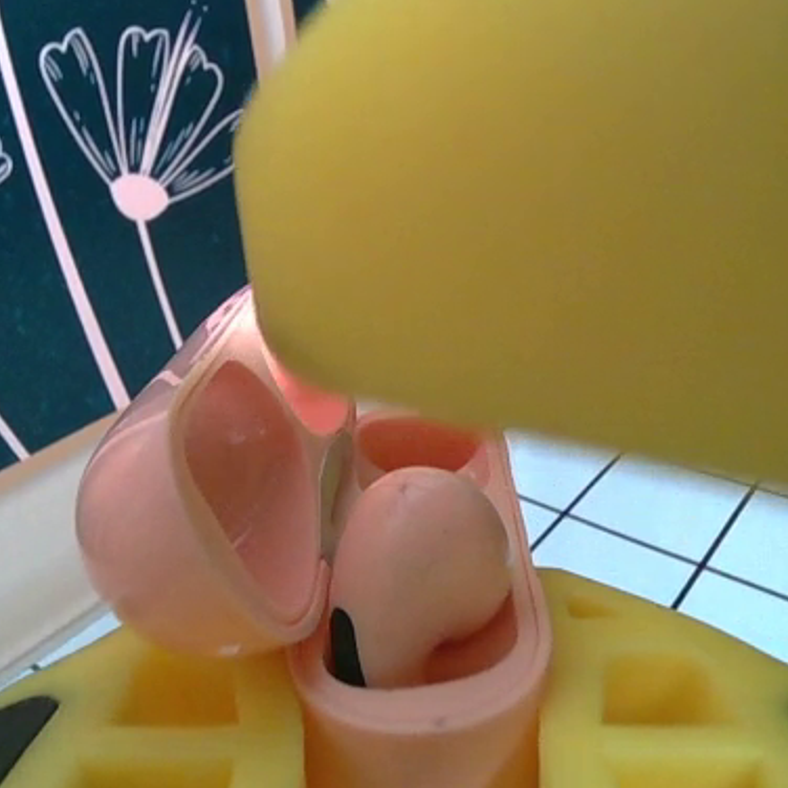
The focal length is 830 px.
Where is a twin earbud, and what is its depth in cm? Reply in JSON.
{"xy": [422, 575], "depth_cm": 6.8}
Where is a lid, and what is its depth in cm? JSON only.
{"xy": [198, 512], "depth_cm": 5.7}
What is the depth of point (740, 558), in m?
0.53
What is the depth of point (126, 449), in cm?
6.1
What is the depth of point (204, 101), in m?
0.57
